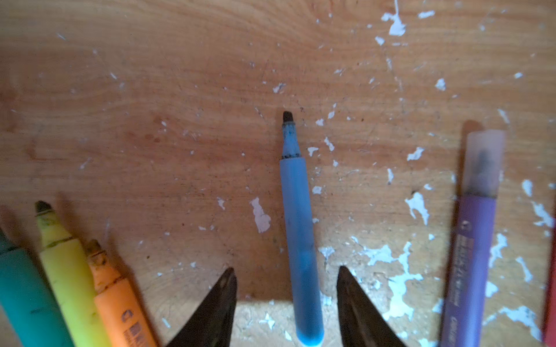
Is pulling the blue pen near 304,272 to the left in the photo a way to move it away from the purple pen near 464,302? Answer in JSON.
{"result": "yes"}
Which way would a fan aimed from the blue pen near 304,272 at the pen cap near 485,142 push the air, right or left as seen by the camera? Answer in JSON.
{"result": "right"}
